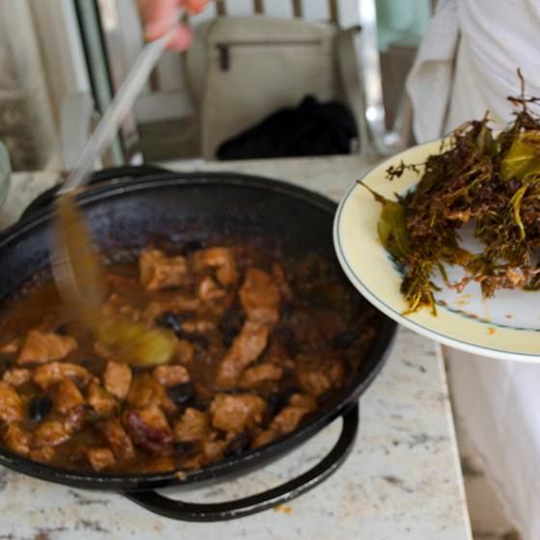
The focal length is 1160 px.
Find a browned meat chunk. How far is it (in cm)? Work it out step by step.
Position in the image: (242, 353)
Edges: (219, 386), (262, 324)
Apparent span = √((262 − 219)² + (386 − 324)²) = 75 px
Physical span ≈ 5.8 cm
Depth = focal length × physical span ÷ apparent span = 1160 × 5.8 ÷ 75 = 89.7 cm
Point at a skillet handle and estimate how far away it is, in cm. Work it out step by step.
Position in the image: (259, 498)
Edges: (151, 511), (350, 449)
Apparent span = √((350 − 151)² + (511 − 449)²) = 208 px
Physical span ≈ 13.5 cm
Depth = focal length × physical span ÷ apparent span = 1160 × 13.5 ÷ 208 = 75.3 cm
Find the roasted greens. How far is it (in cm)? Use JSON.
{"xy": [519, 212], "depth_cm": 77.3}
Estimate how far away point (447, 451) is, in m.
0.827
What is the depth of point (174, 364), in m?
0.884
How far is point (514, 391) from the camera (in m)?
0.951
